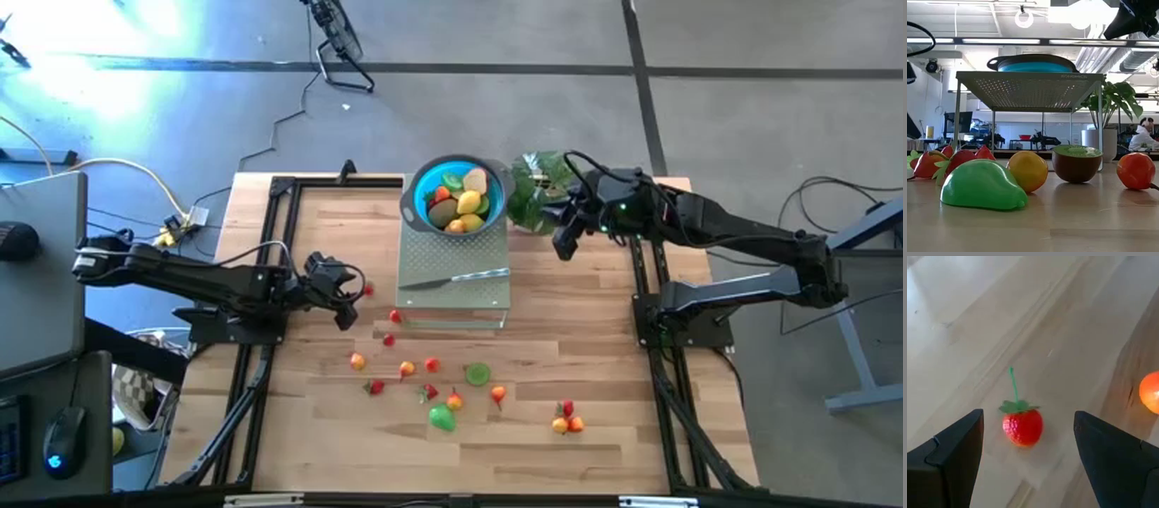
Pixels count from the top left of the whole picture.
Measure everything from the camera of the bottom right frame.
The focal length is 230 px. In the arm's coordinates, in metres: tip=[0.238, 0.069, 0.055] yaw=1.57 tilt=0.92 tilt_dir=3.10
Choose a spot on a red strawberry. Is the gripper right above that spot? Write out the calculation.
Red strawberry: pixel (1022, 426)
Spot straight below the gripper: (1020, 452)
Offset right in the image ≈ 0.001 m
Offset up in the image ≈ 0.012 m
Image right, in the arm's axes = (cos(yaw), sin(yaw)) = (cos(1.57), sin(1.57)) = (0.001, 1.000)
Image up, in the arm's axes = (-sin(yaw), cos(yaw)) = (-1.000, 0.001)
Move = offset right × image right + offset up × image up = 0.001 × (0.001, 1.000) + 0.012 × (-1.000, 0.001) = (-0.012, 0.001) m
Goal = tip + move = (0.238, 0.069) + (-0.012, 0.001) = (0.226, 0.070) m
Length of the move = √((-0.012)² + 0.001²) = 0.012 m
Lined up (within 0.02 m)? 0.012 < 0.02, so yes
